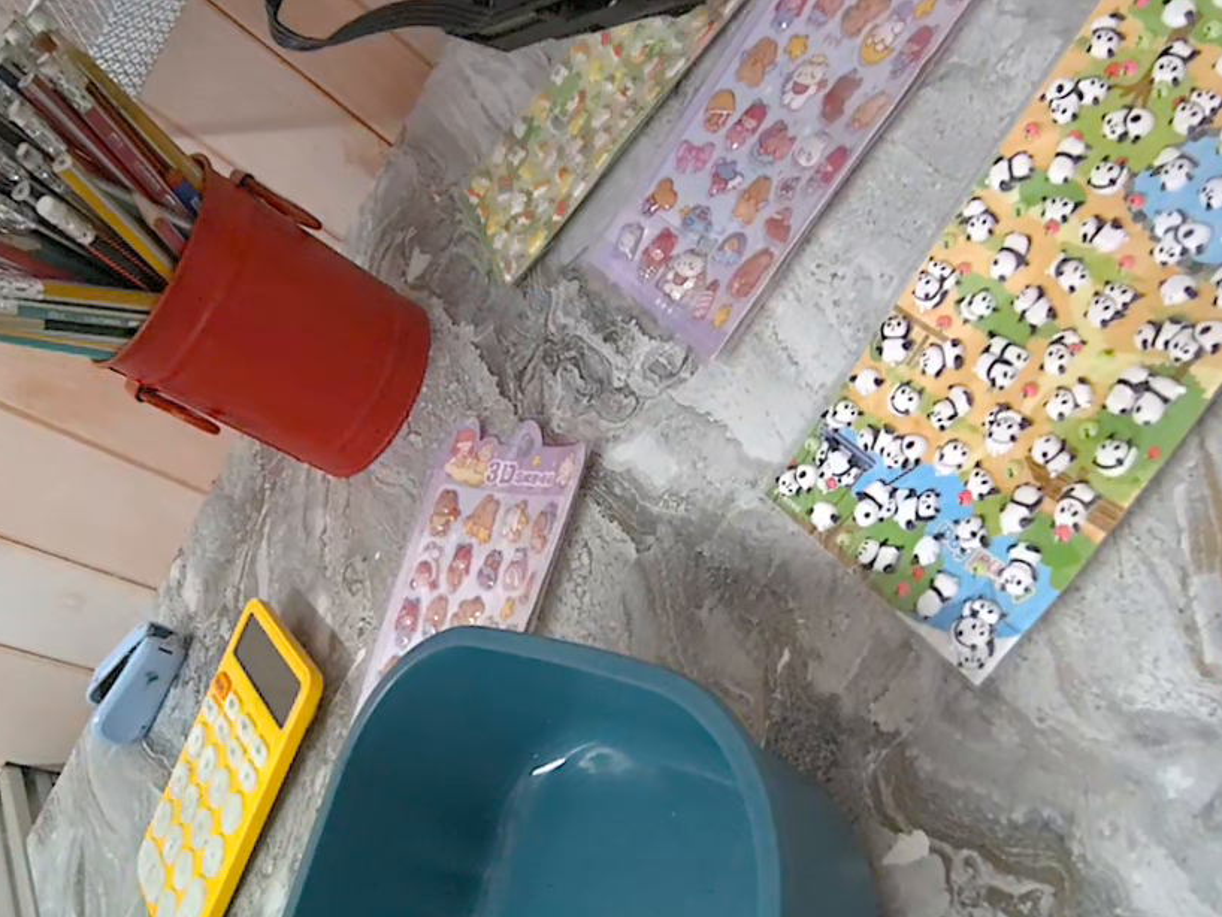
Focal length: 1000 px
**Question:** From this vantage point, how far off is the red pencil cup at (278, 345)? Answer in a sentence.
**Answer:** The camera sees the red pencil cup at (278, 345) at a depth of 432 millimeters.

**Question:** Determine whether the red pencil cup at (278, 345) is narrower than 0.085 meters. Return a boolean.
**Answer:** False

